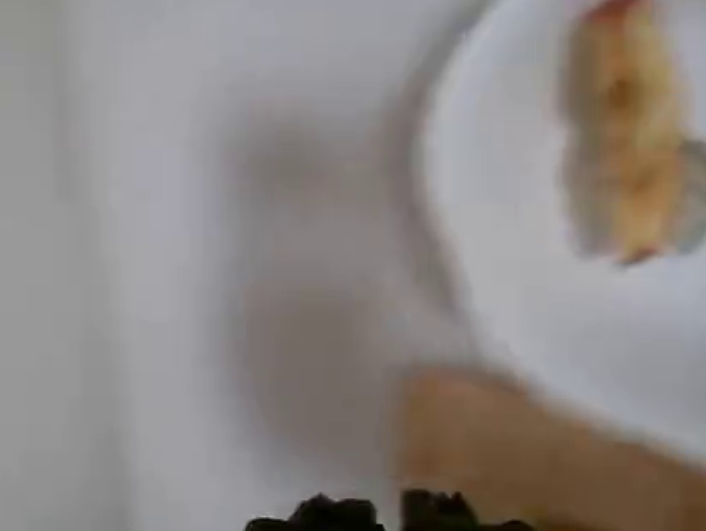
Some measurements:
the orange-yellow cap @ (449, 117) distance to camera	Orange-yellow cap not visible.
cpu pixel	Not in the image.
